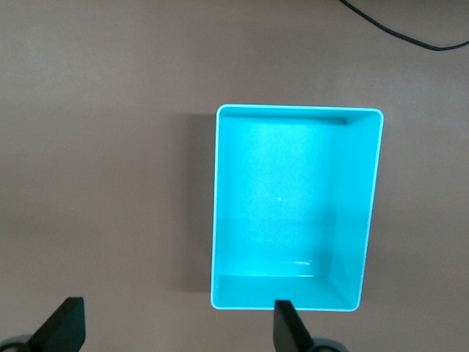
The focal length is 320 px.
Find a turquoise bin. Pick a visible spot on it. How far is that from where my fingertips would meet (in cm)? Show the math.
Where the fingertips would meet: pixel (182, 305), depth: about 16.4 cm
Turquoise bin: pixel (297, 167), depth: about 57.1 cm
Forward = object depth - fingertip depth = 57.1 - 16.4 = 40.7 cm
Right of the fingertips: about 17.7 cm
Down from the fingertips: about -9.5 cm
Distance = sqrt(forward^2 + right^2 + down^2) = sqrt(40.7^2 + 17.7^2 + (-9.5)^2) = 45.4 cm
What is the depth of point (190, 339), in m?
0.632
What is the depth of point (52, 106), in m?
0.550
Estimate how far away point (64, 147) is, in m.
0.563
